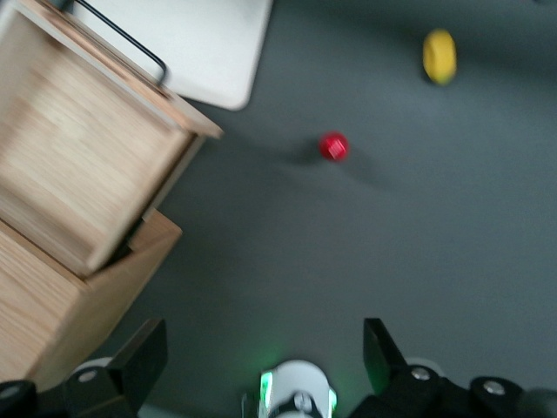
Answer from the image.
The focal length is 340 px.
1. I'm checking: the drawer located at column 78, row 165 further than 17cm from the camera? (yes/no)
yes
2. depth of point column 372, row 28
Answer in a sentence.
The image puts point column 372, row 28 at a depth of 64.6cm.
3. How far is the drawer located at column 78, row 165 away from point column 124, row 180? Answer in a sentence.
The drawer located at column 78, row 165 and point column 124, row 180 are 6.6cm apart.
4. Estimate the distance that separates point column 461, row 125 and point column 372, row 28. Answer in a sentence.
Point column 372, row 28 lies at a distance from point column 461, row 125 of about 26.2cm.
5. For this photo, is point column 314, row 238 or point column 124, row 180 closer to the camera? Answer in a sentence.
Between point column 314, row 238 and point column 124, row 180, the one closer to the camera is point column 124, row 180.
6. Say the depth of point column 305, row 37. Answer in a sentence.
In camera coordinates, point column 305, row 37 has a depth of 65.9cm.
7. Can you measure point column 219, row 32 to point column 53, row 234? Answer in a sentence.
Between point column 219, row 32 and point column 53, row 234, the distance is 48.5cm.
